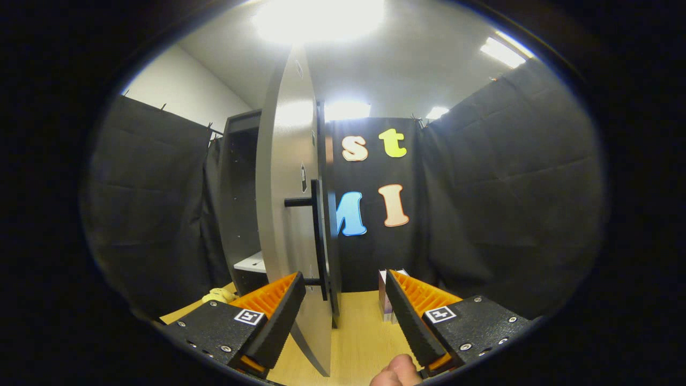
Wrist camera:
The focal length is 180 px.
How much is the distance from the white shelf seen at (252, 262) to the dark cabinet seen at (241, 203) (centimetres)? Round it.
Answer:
27 cm.
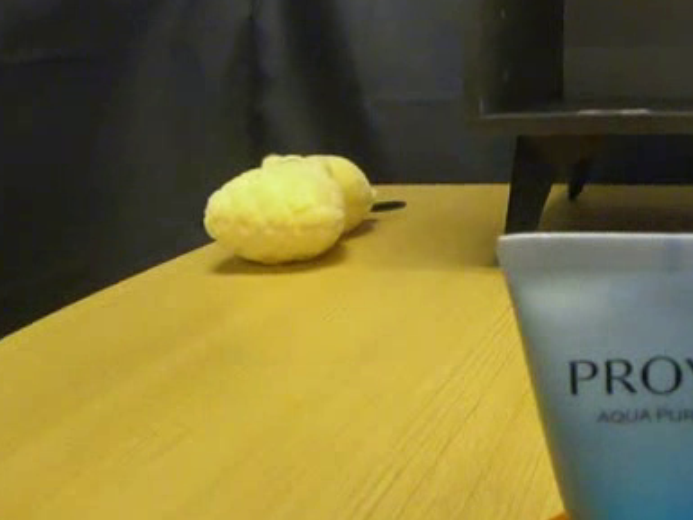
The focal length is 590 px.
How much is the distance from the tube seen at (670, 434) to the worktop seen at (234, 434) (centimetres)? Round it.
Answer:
24 cm.
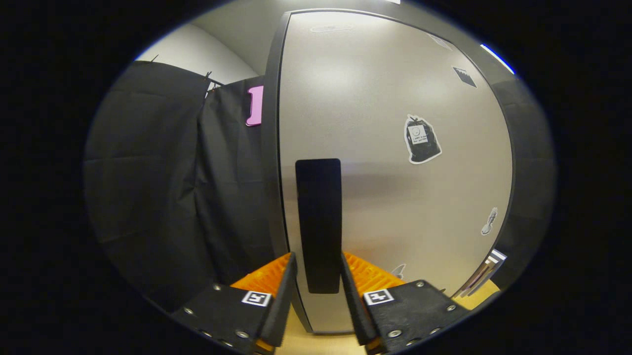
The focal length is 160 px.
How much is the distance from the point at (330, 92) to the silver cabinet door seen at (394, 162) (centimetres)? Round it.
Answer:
10 cm.
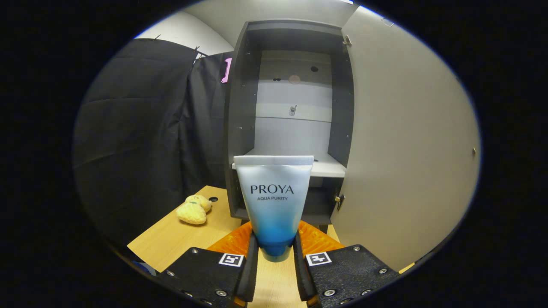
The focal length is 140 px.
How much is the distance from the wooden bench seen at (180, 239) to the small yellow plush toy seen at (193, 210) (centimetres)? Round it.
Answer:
16 cm.
